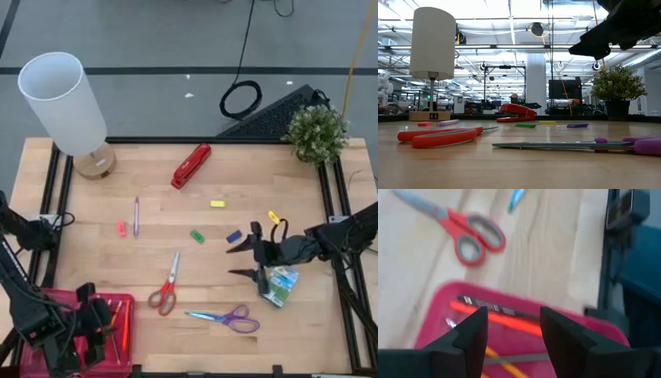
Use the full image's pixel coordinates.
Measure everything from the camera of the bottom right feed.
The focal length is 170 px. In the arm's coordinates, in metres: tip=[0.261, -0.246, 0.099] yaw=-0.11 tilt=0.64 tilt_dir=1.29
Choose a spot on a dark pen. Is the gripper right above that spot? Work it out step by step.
Dark pen: at (493, 307)
Spot straight below the gripper: (499, 323)
Offset right in the image ≈ -0.006 m
Offset up in the image ≈ 0.020 m
Image right, in the arm's axes = (cos(yaw), sin(yaw)) = (cos(-0.11), sin(-0.11)) = (0.994, -0.110)
Image up, in the arm's axes = (-sin(yaw), cos(yaw)) = (0.110, 0.994)
Move = offset right × image right + offset up × image up = -0.006 × (0.994, -0.110) + 0.020 × (0.110, 0.994) = (-0.004, 0.021) m
New position = tip + move = (0.261, -0.246) + (-0.004, 0.021) = (0.257, -0.225) m
Length of the move = √((-0.004)² + 0.021²) = 0.021 m
Lined up (within 0.02 m)? 0.021 ≥ 0.02, so no
